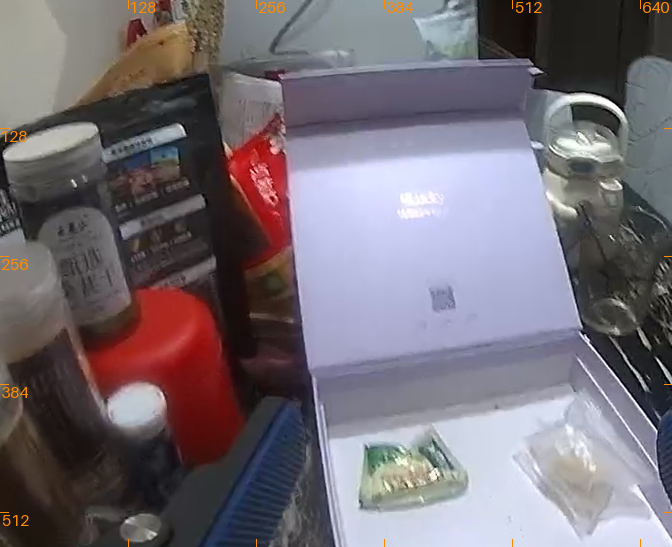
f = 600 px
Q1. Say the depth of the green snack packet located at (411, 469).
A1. 0.412 m.

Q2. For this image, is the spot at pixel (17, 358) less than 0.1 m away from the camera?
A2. No.

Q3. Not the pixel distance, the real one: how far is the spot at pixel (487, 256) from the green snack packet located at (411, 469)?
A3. 0.185 m.

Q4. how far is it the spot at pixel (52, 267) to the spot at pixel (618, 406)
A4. 0.383 m.

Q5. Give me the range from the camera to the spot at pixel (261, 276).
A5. 0.486 m.

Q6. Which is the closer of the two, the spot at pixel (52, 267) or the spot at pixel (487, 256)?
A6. The spot at pixel (52, 267).

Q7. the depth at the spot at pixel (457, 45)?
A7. 0.752 m.

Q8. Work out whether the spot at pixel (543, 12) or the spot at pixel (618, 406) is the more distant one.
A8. The spot at pixel (543, 12).

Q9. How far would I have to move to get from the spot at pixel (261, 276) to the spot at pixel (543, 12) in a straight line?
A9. 3.856 m.

